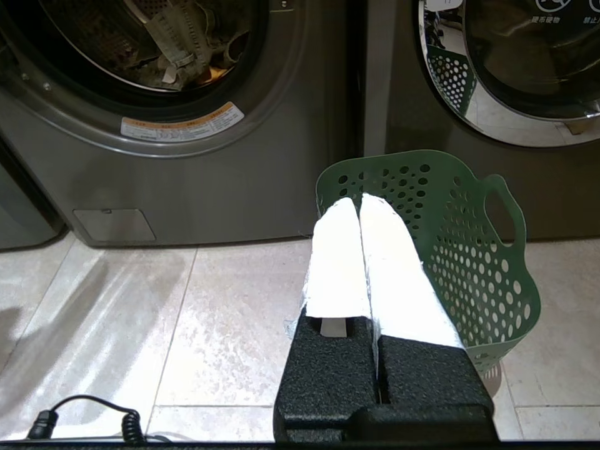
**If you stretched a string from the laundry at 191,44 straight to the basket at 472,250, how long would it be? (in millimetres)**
661

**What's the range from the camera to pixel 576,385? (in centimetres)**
73.2

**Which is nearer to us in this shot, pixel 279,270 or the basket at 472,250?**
basket at 472,250

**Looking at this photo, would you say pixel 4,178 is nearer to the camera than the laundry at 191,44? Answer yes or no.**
no

